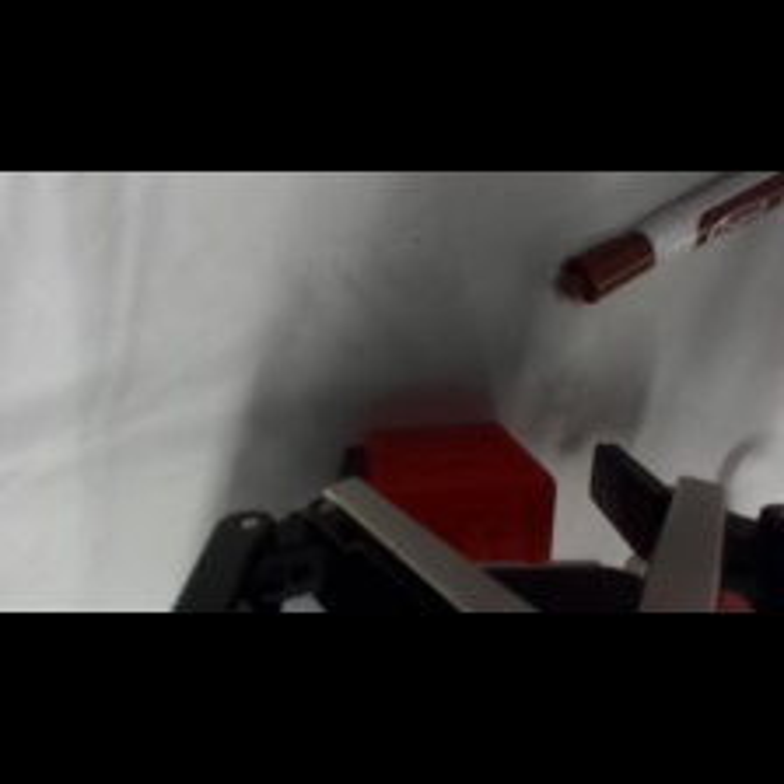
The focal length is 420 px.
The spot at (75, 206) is 0 millimetres above the work surface.
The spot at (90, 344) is 0 millimetres above the work surface.
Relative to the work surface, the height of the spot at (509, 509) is 49 millimetres.
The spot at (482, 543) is 49 millimetres above the work surface.
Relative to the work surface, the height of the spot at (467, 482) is 46 millimetres.
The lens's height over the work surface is 158 millimetres.
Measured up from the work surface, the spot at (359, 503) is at 67 millimetres.
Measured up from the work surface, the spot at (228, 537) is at 71 millimetres.
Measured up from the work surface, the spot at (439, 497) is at 49 millimetres.
